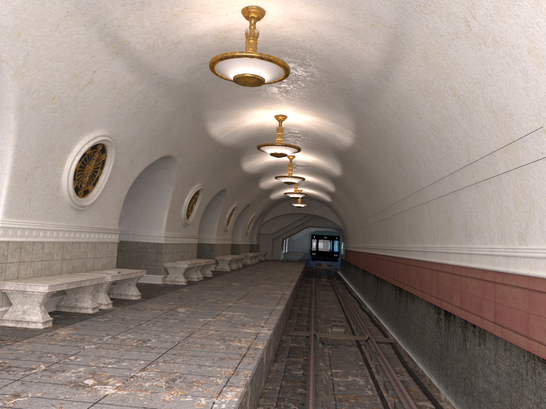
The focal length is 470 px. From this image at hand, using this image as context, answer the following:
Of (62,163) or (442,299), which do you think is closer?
(62,163)

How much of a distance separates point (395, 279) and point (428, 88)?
6597 mm

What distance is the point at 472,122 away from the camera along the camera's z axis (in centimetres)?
506

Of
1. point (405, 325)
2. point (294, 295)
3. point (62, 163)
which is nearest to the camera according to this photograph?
point (62, 163)

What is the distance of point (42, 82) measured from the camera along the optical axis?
533cm

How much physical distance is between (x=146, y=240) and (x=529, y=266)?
353 inches

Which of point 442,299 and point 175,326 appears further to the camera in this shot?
point 442,299

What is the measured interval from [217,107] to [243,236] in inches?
601

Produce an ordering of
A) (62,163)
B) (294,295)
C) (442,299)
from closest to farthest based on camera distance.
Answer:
(62,163)
(442,299)
(294,295)

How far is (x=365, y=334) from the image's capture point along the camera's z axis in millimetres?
11312

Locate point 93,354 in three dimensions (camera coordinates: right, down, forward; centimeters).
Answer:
(-167, 140, 441)

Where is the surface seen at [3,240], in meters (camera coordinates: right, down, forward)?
(-3.14, 0.42, 5.51)

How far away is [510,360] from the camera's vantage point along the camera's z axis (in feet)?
15.9

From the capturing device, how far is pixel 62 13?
4.80m

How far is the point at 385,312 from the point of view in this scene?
43.4 ft

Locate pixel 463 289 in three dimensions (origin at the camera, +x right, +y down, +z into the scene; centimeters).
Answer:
(249, 111, 619)

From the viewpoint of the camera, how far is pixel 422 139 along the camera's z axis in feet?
22.7

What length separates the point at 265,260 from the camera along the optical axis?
3018cm

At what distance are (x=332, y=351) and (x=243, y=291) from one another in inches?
92.3

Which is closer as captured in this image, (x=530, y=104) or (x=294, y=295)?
(x=530, y=104)

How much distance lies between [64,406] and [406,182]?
7312mm

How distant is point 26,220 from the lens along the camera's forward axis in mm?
5958

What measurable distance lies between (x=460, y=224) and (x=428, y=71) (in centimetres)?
218
